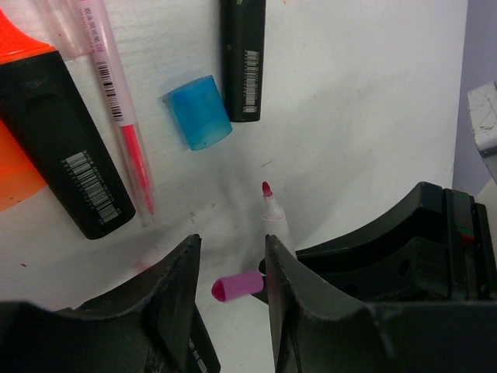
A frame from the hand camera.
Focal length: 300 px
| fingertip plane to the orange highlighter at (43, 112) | 0.4 inches |
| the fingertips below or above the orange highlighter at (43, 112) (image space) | below |
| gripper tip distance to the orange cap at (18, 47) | 4.4 inches |
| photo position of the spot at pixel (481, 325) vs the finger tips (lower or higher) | lower |
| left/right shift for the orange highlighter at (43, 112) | 2.6 inches to the left |
